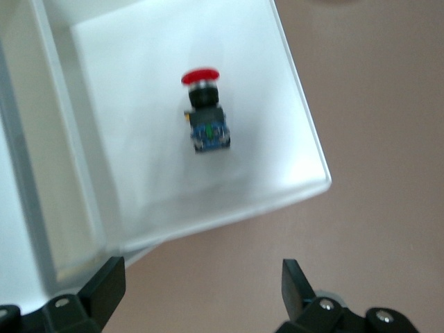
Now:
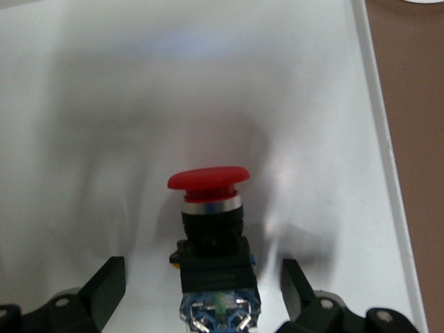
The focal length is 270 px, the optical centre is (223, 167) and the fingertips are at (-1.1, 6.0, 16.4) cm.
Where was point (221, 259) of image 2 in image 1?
[207, 108]
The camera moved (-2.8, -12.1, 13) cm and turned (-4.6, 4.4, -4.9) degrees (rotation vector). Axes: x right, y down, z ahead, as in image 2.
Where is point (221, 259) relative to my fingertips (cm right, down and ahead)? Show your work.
Same point in image 1: (207, 108)
Lens distortion: small
Corrected for the turn = (207, 108) rotated by (4.6, -4.4, 4.9) degrees = (192, 82)
Parallax in y = 82 − 259 = -177 px
Pixels from centre = 82 − 167 = -85 px
Depth = (focal length × move down − pixels from centre × move ahead) / parallax = (270 × (-12.1) − (-85) × 13) / (-177) = (-3267 − (-1105)) / (-177) = -2162 / (-177) = 12.2 cm
Right of the camera = (x − centre x) × depth / focal length = (221 − 223) × 12.2 / 270 = -0.1 cm
Down from the camera = (y − centre y) × depth / focal length = (259 − 167) × 12.2 / 270 = 4.2 cm
Offset = (right, down, depth) − fingertips = (-0.1, 4.2, 12.2) − (-1.1, 6.0, 16.4) = (1.0, -1.8, -4.2) cm
Between the fingers? no
